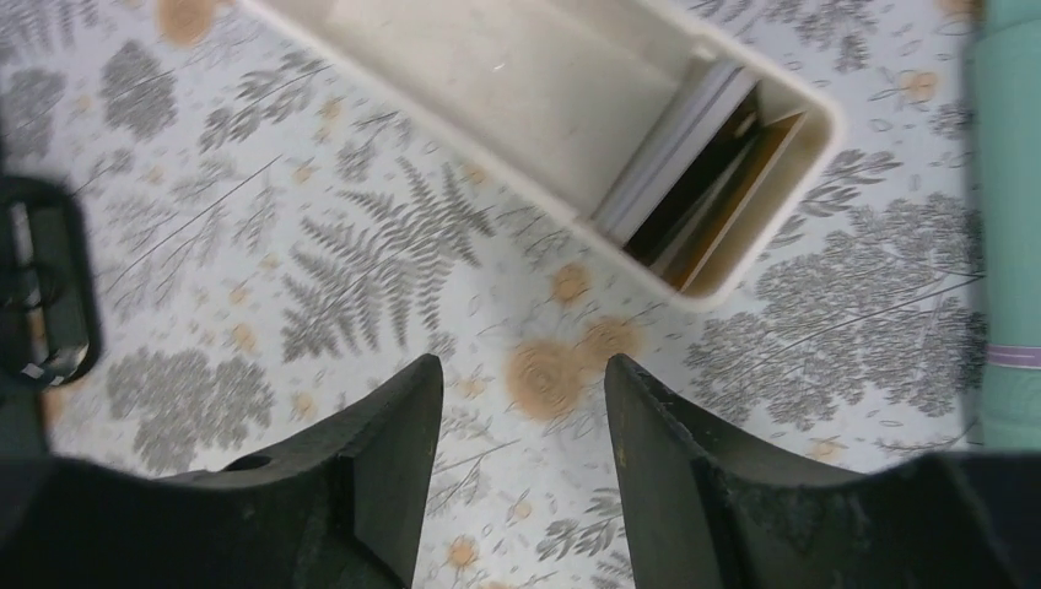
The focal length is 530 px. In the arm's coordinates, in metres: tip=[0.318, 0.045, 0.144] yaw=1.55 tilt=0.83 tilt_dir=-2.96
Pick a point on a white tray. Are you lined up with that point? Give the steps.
White tray: pixel (537, 80)
Going straight down, the gripper lands at: (581, 316)
Offset right in the picture ≈ -0.022 m
Offset up in the picture ≈ 0.125 m
Picture right, in the arm's axes = (cos(yaw), sin(yaw)) = (cos(1.55), sin(1.55)) = (0.021, 1.000)
Picture up, in the arm's axes = (-sin(yaw), cos(yaw)) = (-1.000, 0.021)
Move = offset right × picture right + offset up × picture up = -0.022 × (0.021, 1.000) + 0.125 × (-1.000, 0.021) = (-0.125, -0.019) m
New position = tip + move = (0.318, 0.045) + (-0.125, -0.019) = (0.193, 0.026) m
Length of the move = √((-0.125)² + (-0.019)²) = 0.126 m
Lined up (within 0.02 m)? 0.126 ≥ 0.02, so no
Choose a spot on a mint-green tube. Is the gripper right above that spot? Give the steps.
Mint-green tube: pixel (1009, 46)
Going straight down, the gripper lands at: (581, 316)
Offset right in the picture ≈ 0.181 m
Offset up in the picture ≈ 0.118 m
Picture right, in the arm's axes = (cos(yaw), sin(yaw)) = (cos(1.55), sin(1.55)) = (0.021, 1.000)
Picture up, in the arm's axes = (-sin(yaw), cos(yaw)) = (-1.000, 0.021)
Move = offset right × picture right + offset up × picture up = 0.181 × (0.021, 1.000) + 0.118 × (-1.000, 0.021) = (-0.114, 0.183) m
New position = tip + move = (0.318, 0.045) + (-0.114, 0.183) = (0.204, 0.228) m
Length of the move = √((-0.114)² + 0.183²) = 0.216 m
Lined up (within 0.02 m)? 0.216 ≥ 0.02, so no
